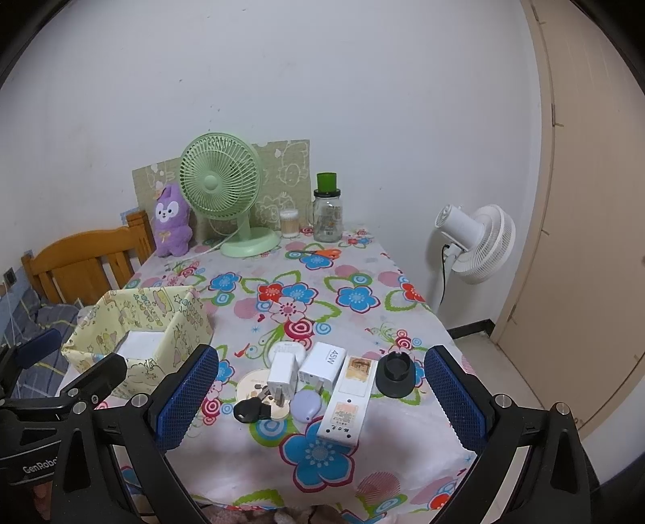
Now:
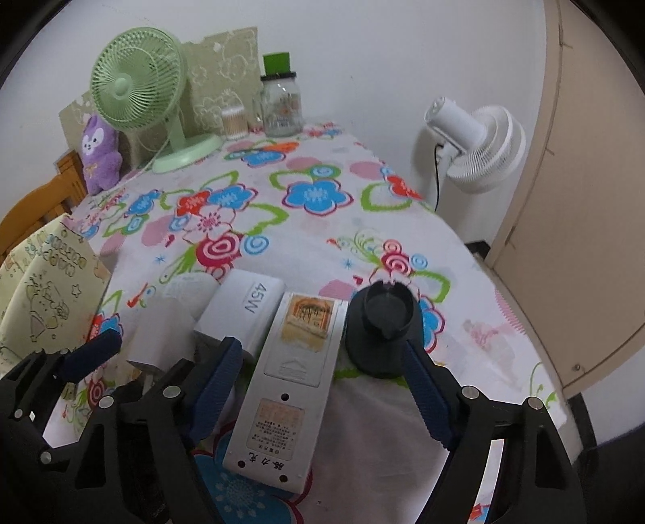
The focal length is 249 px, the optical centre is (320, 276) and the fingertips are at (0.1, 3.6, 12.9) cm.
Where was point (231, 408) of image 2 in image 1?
[317, 410]
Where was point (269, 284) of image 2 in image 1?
[339, 351]
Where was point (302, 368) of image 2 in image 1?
[357, 389]
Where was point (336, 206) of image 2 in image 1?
[369, 307]
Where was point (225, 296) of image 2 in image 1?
[315, 355]
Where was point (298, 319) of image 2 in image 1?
[354, 367]
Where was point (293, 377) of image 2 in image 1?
[352, 393]
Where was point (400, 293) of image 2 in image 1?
[404, 358]
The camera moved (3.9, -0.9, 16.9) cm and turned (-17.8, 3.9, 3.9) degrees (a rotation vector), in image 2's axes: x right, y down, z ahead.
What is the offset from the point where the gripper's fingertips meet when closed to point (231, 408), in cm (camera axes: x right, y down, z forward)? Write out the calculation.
Match in image 1: (317, 410)
Lens distortion: too large to triangulate
Estimated depth: about 13.1 cm
Right of the camera: about -5.5 cm
Down from the camera: about 8.1 cm
From the fingertips = (right, down, depth) - fingertips = (-5.5, 8.1, 13.1) - (0.1, 3.6, 12.9) = (-5.6, 4.5, 0.2) cm
Between the fingers? no
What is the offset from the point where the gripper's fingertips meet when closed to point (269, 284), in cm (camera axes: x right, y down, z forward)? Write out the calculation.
Match in image 1: (339, 351)
Lens distortion: small
With the camera's turn undone = (339, 351) rotated by (17.8, -3.9, -3.9) degrees = (324, 271)
Parallax in x = 324 - 269 = 55 px
Pixels from centre = 324 - 320 = 4 px
Depth = (focal length * move right - pixels from centre * move ahead) / parallax = (249 * 3.9 - 4 * 16.9) / 55 = (971.1 - 67.6) / 55 = 903.5 / 55 = 16.4 cm
Right of the camera = (x - centre x) * depth / focal length = (269 - 320) * 16.4 / 249 = -3.4 cm
Down from the camera = (y - centre y) * depth / focal length = (284 - 276) * 16.4 / 249 = 0.5 cm
From the fingertips = (right, down, depth) - fingertips = (-3.4, 0.5, 16.4) - (0.1, 3.6, 12.9) = (-3.5, -3.1, 3.5) cm
Between the fingers? no
